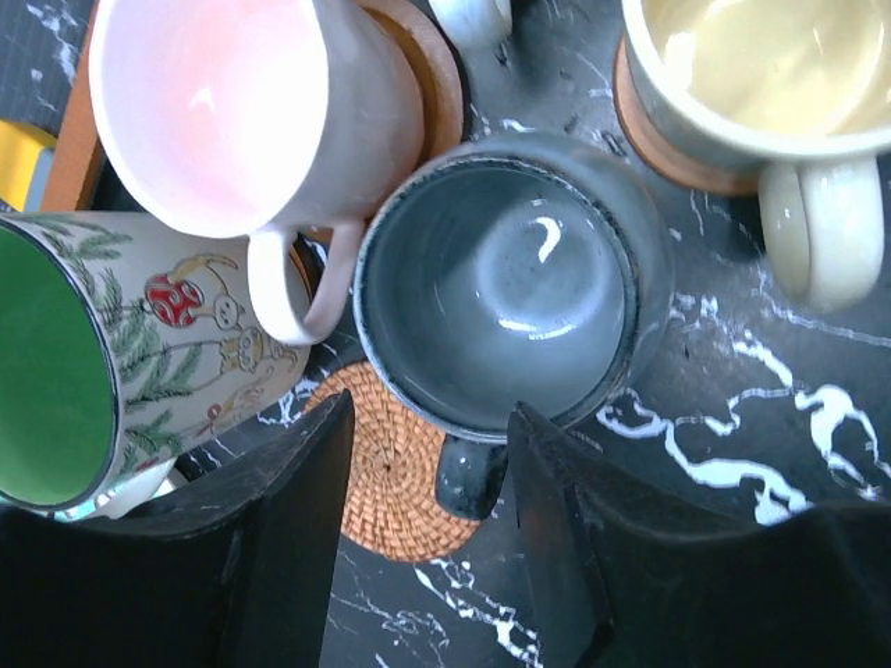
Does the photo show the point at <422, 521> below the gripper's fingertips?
yes

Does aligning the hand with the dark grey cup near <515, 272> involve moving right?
yes

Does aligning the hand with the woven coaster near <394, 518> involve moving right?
no

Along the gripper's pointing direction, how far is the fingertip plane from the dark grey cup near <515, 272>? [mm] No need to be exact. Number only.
75

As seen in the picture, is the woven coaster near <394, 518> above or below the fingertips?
below

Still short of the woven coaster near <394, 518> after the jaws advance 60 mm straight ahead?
no

